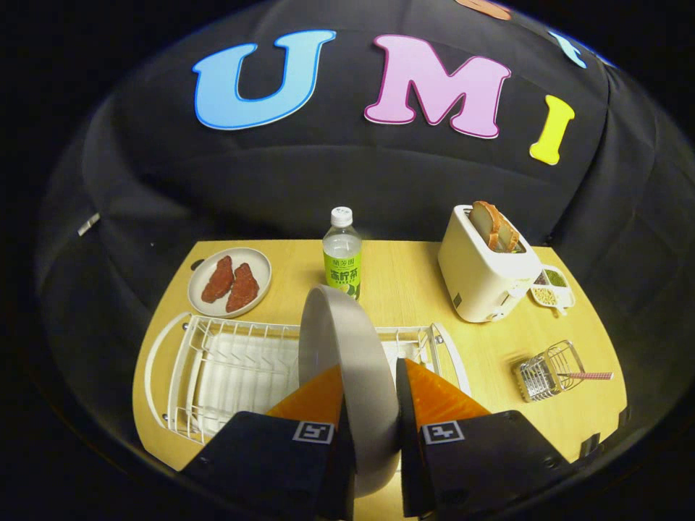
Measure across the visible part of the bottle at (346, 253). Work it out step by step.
True size ≈ 5.5 cm
Edges: (323, 253), (360, 253)
Apparent size = 360 - 323 = 37 px
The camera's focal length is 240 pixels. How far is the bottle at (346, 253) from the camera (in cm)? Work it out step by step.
Distance = focal length * true size / apparent size = 240 * 5.5 / 37 = 35.7 cm
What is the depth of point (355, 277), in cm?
38.2
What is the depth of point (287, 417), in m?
0.07
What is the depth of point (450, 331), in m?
0.41
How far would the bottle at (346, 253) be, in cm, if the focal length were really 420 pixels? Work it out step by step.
Distance = focal length * true size / apparent size = 420 * 5.5 / 37 = 62.4 cm
